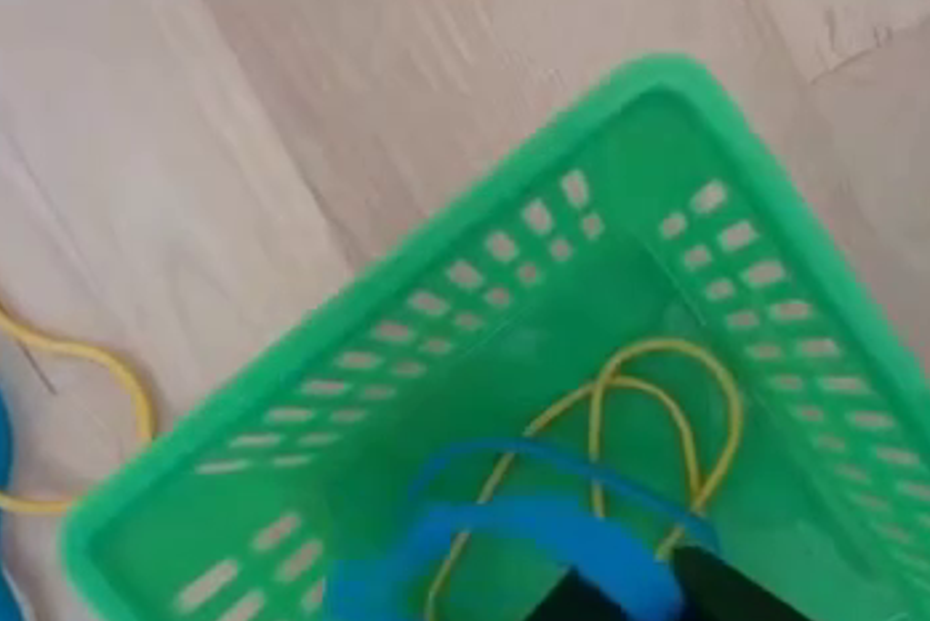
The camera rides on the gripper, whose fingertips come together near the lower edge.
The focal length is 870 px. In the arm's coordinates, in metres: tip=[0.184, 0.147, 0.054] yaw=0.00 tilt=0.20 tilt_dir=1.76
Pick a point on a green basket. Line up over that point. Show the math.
Green basket: at (606, 443)
Spot straight below the gripper: (639, 485)
Gap right in the image: about -0.007 m
Gap up in the image: about 0.008 m
Image right, in the arm's axes = (cos(yaw), sin(yaw)) = (cos(0.00), sin(0.00)) = (1.000, 0.000)
Image up, in the arm's axes = (-sin(yaw), cos(yaw)) = (0.000, 1.000)
Move = gap right * image right + gap up * image up = -0.007 * (1.000, 0.000) + 0.008 * (0.000, 1.000) = (-0.007, 0.008) m
Target = tip + move = (0.184, 0.147) + (-0.007, 0.008) = (0.177, 0.155) m
Length of the move = sqrt((-0.007)^2 + 0.008^2) = 0.011 m
Lined up before moving (within 0.02 m)? 0.011 < 0.02, so yes
